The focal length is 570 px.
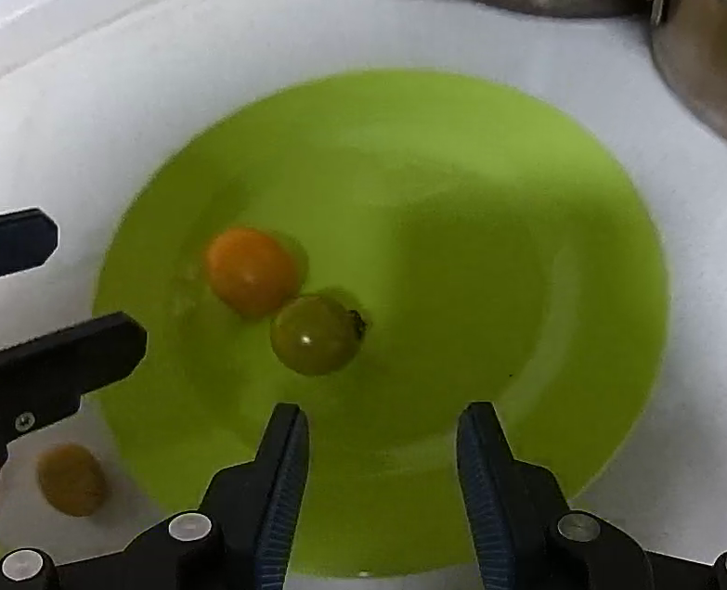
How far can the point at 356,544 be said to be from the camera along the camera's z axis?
15.8 centimetres

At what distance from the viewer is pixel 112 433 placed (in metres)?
0.184

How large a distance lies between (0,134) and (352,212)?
276 millimetres

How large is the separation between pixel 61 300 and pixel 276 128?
0.430ft

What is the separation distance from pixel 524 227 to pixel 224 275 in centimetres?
11.7

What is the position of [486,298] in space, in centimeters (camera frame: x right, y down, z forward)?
(4.5, 0.1, 20.8)

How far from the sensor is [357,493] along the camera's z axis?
171 millimetres

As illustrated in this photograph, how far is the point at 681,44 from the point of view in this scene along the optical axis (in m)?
0.231

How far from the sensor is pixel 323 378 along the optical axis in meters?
0.201

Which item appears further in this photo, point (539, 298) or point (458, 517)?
point (539, 298)

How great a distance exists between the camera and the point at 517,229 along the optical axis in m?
0.221

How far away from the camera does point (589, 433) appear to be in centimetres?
16.3

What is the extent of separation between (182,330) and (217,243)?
37 millimetres

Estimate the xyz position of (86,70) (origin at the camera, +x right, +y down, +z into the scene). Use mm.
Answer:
(-199, -158, 352)

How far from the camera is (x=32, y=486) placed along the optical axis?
0.196 m

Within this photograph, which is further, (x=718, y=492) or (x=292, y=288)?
(x=292, y=288)

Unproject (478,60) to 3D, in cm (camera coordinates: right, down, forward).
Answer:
(6.3, -12.8, 29.1)

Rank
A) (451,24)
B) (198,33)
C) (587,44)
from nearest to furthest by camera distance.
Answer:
1. (587,44)
2. (451,24)
3. (198,33)

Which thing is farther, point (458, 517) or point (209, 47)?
point (209, 47)

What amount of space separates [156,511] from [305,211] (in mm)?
136

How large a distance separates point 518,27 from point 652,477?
26.0 cm

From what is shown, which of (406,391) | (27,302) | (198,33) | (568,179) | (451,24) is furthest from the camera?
(198,33)

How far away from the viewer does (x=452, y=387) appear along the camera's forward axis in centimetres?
19.2
